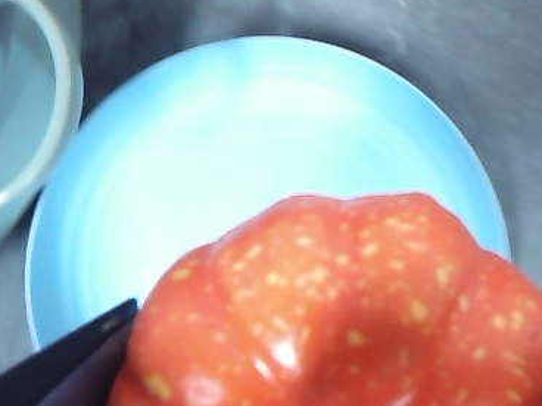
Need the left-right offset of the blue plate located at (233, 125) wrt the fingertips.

Left 4.7 cm

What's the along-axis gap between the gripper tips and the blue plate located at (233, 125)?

17.4 cm

